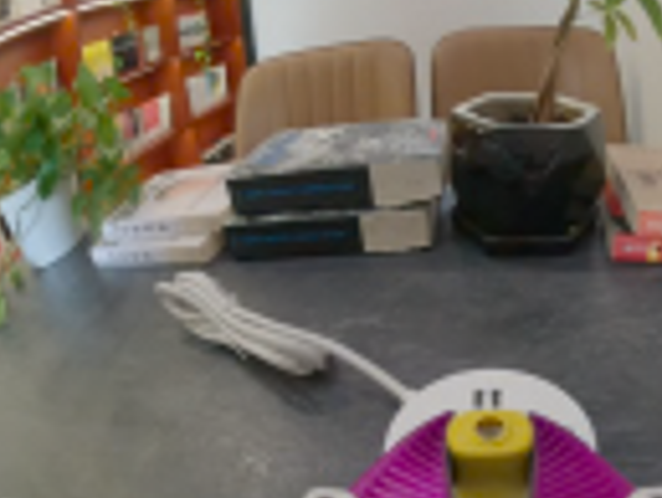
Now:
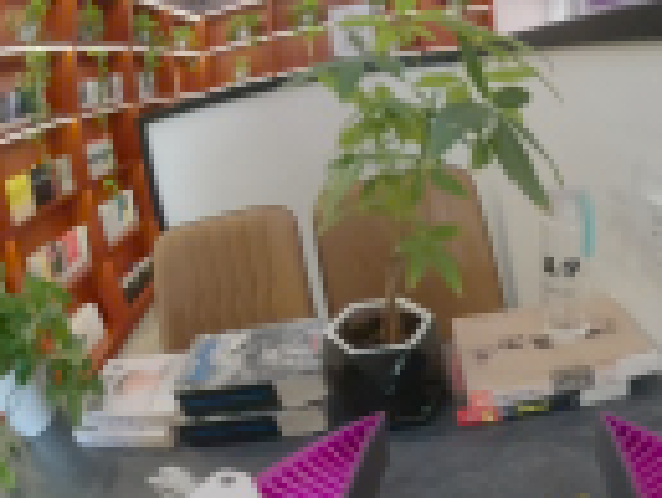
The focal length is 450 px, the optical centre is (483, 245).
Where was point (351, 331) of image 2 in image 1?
[484, 122]
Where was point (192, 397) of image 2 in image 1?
[250, 186]
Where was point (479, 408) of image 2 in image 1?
[646, 236]
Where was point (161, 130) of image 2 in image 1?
out of view
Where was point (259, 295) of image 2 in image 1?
hidden
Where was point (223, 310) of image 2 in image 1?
hidden
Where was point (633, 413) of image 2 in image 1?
out of view
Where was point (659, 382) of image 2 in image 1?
out of view
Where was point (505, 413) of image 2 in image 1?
out of view
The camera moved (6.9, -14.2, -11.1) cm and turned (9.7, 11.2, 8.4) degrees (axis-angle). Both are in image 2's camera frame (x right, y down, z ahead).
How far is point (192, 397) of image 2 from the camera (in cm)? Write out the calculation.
Match in image 1: (250, 186)
Lens distortion: too large to triangulate
Depth ≈ 43.2 cm
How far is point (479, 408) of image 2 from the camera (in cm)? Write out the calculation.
Match in image 1: (646, 236)
Lens distortion: too large to triangulate
Depth ≈ 48.1 cm
